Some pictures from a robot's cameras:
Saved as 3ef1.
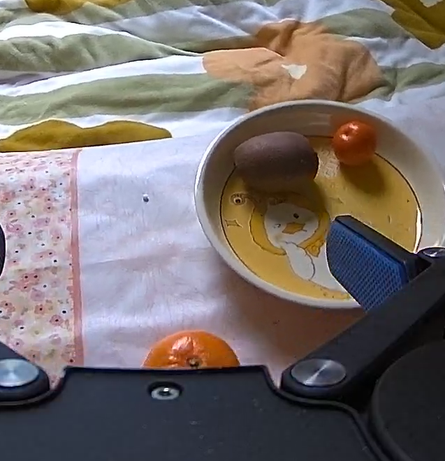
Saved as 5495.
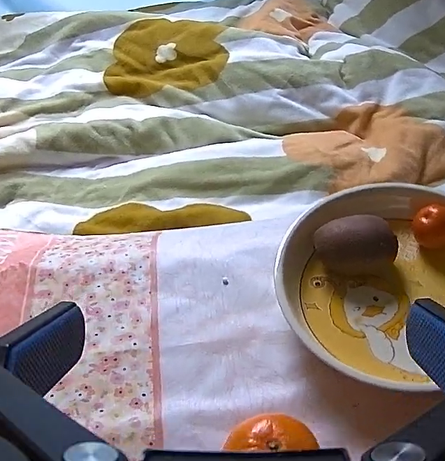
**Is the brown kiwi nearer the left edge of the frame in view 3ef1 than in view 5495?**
yes

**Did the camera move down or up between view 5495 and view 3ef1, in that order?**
down

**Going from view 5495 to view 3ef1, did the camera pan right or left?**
right

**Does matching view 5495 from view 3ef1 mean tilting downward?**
no

